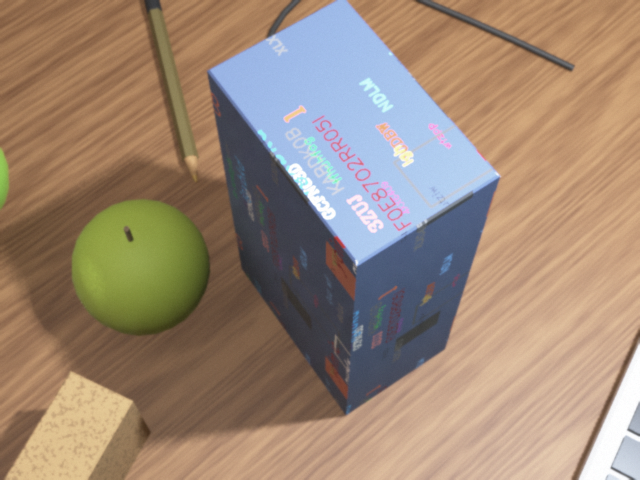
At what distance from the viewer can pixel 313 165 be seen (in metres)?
0.320

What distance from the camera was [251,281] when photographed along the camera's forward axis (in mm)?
478

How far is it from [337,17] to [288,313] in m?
0.145

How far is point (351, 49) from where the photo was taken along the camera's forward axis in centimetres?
34.1

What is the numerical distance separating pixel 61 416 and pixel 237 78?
16.1 centimetres

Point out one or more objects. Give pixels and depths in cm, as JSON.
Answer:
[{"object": "box", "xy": [349, 199], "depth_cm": 31.5}]

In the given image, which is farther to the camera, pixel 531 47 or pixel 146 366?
pixel 531 47

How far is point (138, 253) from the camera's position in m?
0.425

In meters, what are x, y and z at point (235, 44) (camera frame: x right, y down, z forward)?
(-0.046, -0.106, 0.543)

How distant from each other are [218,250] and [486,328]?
5.29 inches

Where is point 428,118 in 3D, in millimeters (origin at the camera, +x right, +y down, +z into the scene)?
(36, -40, 328)

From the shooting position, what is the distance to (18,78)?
1.749ft

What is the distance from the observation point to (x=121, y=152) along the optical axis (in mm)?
513

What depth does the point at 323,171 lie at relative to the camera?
319 mm

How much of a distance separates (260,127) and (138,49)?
0.238 meters

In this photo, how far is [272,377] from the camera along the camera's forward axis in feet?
1.507

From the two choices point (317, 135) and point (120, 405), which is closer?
point (317, 135)

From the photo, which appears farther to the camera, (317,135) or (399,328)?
(399,328)
